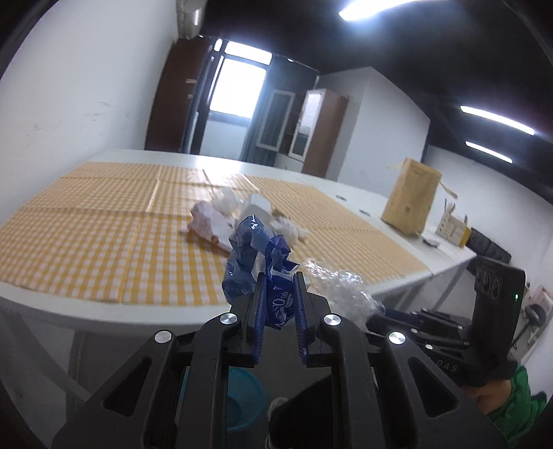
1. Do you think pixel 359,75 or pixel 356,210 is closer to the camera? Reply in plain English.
Going with pixel 356,210.
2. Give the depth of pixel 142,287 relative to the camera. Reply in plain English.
About 23.4 centimetres.
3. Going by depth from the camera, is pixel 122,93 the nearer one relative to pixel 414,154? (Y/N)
Y.
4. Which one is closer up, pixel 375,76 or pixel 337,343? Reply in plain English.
Pixel 337,343.
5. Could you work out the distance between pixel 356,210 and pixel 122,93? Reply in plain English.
Roughly 159.6 centimetres in a straight line.
